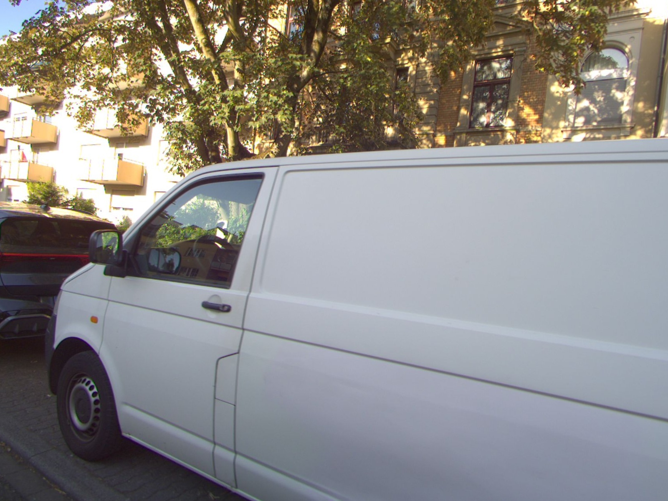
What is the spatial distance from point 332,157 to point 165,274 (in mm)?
1264

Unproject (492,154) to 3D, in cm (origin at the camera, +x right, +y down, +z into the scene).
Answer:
(56, -33, 146)

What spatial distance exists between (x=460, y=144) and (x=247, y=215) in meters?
1.07

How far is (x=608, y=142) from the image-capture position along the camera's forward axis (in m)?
1.27

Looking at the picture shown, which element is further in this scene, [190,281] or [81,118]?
[81,118]

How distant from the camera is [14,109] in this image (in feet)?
107

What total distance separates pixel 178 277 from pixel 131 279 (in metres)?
0.26

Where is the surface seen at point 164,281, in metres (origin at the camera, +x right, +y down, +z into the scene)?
(-0.96, 0.17, 2.33)

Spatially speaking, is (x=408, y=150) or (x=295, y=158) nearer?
(x=408, y=150)

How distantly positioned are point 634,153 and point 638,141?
0.46 ft

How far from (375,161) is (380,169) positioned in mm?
114

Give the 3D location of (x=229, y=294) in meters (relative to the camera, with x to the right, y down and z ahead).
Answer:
(-0.71, 0.29, 2.80)

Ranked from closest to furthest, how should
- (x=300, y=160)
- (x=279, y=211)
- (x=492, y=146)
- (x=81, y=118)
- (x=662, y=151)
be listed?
(x=662, y=151)
(x=492, y=146)
(x=279, y=211)
(x=300, y=160)
(x=81, y=118)

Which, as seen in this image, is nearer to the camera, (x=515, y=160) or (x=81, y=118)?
(x=515, y=160)

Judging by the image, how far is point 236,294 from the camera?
9.06ft

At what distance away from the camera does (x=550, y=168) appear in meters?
1.49

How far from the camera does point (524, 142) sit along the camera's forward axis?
1.41 metres

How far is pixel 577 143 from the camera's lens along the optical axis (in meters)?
1.42

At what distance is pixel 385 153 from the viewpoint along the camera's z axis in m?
1.93

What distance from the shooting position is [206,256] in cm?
255

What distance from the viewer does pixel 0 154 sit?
1328 inches

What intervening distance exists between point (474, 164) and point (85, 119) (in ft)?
42.0

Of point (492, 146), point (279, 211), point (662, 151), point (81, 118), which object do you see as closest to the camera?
point (662, 151)
